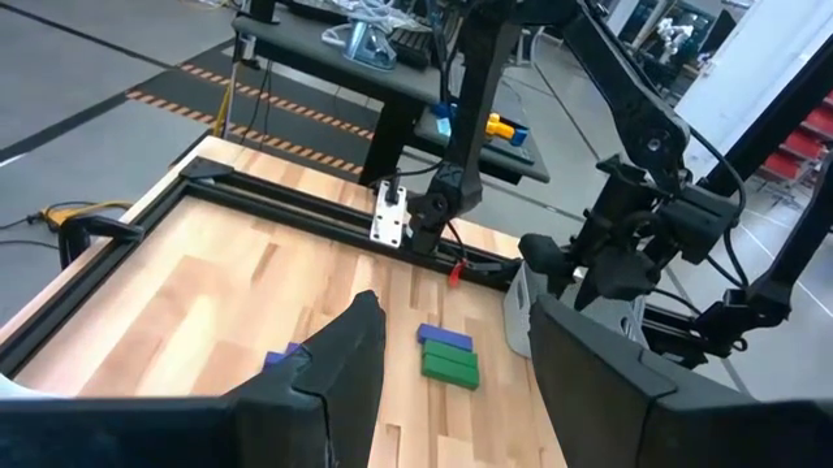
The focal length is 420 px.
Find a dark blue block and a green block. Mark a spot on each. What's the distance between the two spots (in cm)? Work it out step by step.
Dark blue block: pixel (432, 333), depth: about 57.1 cm
Green block: pixel (440, 369), depth: about 53.0 cm
Gap in the image plane: about 3.8 cm
Depth gap = 57.1 - 53.0 = 4.1 cm
Distance = sqrt(gap in the image plane^2 + depth gap^2) = sqrt(3.8^2 + 4.1^2) = 5.6 cm
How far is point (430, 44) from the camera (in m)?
1.119
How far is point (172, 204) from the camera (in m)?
0.590
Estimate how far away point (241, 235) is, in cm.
60.0
